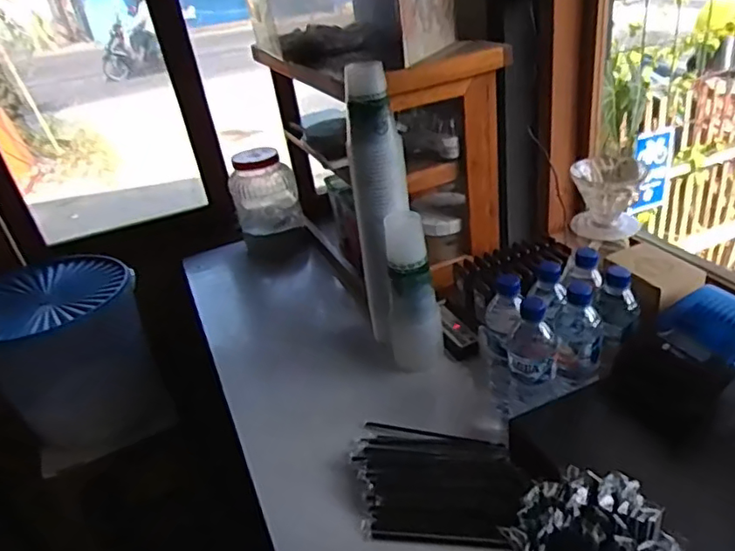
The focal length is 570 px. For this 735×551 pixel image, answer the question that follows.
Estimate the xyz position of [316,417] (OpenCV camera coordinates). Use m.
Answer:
(-0.080, 0.226, 0.910)

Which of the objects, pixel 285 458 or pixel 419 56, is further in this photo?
pixel 419 56

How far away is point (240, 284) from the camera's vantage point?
1436 millimetres

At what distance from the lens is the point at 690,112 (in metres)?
2.03

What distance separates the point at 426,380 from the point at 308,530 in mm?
329

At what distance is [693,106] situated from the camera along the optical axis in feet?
6.69

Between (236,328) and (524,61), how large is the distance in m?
0.75

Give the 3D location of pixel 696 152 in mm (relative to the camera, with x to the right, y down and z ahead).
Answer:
(1239, -464, 2087)

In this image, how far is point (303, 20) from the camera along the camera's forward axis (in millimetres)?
1280

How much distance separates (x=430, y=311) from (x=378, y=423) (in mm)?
196

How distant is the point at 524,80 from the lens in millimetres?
1047

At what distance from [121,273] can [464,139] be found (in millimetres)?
799

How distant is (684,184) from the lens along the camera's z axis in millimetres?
2237

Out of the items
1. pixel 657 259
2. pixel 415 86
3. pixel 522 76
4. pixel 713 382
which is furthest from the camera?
pixel 522 76

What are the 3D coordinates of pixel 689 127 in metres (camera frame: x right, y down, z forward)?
(1.191, -0.549, 2.055)

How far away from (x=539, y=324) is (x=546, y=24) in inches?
23.05

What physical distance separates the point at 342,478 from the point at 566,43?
32.81 inches

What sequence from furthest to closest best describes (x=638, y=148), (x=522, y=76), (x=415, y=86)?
(x=638, y=148)
(x=522, y=76)
(x=415, y=86)

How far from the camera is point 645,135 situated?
199.2cm

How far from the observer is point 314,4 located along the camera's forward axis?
4.234 feet

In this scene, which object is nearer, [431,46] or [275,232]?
[431,46]

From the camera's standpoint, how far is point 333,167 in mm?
1139

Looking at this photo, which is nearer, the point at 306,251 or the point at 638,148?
the point at 306,251
